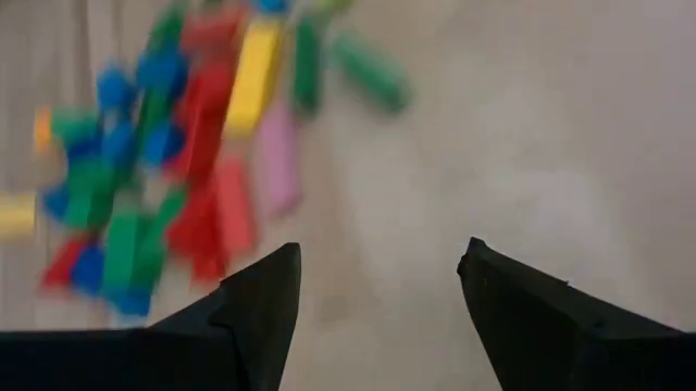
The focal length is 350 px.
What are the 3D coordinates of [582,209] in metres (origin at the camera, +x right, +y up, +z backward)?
(0.133, -0.007, -0.200)

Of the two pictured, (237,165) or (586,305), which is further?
(237,165)

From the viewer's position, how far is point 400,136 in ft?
0.807

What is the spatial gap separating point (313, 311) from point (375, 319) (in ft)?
0.142

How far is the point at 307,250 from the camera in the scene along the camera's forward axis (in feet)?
0.820

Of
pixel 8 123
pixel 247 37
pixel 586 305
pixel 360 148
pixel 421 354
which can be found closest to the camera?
pixel 586 305

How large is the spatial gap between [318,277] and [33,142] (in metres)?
0.384

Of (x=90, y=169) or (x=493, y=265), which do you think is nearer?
(x=493, y=265)

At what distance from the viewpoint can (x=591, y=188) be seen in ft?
0.657

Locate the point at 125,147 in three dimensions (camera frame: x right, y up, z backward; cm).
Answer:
(-19.9, 4.4, -31.2)

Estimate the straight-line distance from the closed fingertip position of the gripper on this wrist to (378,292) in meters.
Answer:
0.126

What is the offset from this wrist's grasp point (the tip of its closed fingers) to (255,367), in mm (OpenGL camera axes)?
(-28, -14, 42)

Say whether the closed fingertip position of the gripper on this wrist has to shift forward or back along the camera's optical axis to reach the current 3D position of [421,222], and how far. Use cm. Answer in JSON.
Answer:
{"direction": "forward", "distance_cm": 11.9}

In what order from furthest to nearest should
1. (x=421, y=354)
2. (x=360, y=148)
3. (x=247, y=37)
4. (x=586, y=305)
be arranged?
(x=247, y=37), (x=360, y=148), (x=421, y=354), (x=586, y=305)

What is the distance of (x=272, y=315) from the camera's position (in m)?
0.076

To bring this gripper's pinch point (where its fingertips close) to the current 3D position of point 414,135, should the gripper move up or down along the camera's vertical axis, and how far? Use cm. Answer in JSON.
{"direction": "up", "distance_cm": 6.1}

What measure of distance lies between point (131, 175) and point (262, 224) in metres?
0.150

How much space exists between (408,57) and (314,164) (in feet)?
0.343

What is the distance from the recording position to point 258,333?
6.7cm

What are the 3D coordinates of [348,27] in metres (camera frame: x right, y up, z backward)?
(0.000, 0.136, -0.282)

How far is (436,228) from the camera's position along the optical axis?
0.224 meters

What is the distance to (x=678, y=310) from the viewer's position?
0.176 m

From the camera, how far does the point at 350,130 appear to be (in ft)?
0.853

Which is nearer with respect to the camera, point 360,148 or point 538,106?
point 538,106

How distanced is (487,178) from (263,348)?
0.613 ft

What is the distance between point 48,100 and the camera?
40.1 cm

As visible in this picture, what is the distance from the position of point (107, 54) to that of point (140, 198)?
0.188 meters
